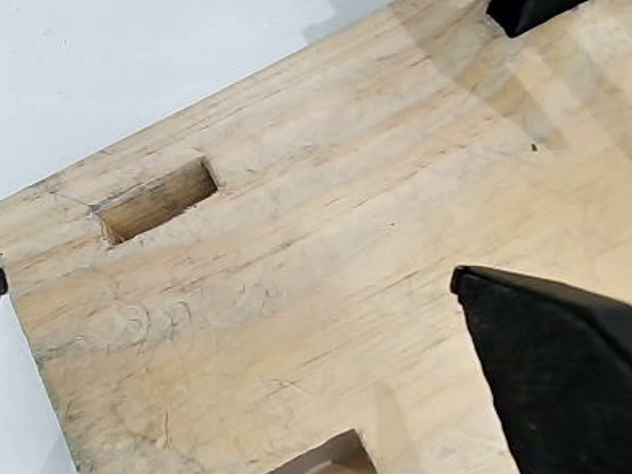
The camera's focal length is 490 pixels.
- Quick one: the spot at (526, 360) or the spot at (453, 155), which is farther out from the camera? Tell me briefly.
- The spot at (453, 155), by depth.
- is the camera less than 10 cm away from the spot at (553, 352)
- yes
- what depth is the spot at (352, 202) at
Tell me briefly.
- Close to 15.2 cm.
